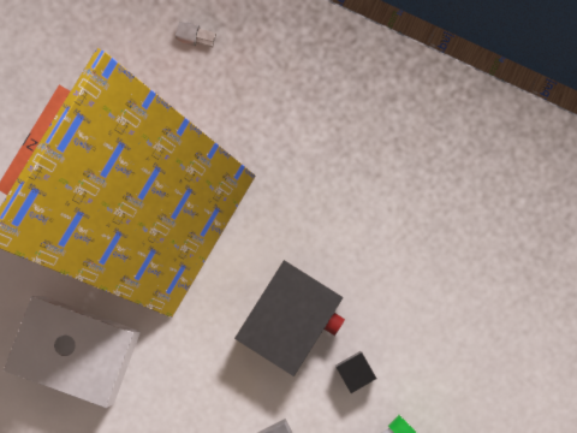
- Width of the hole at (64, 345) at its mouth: 17 mm
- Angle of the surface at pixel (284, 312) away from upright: 90 deg
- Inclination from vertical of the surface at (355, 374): 90 deg
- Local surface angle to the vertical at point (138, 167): 22 deg
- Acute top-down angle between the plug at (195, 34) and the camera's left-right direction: 15 deg
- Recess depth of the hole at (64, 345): 10 mm
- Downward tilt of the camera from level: 85 deg
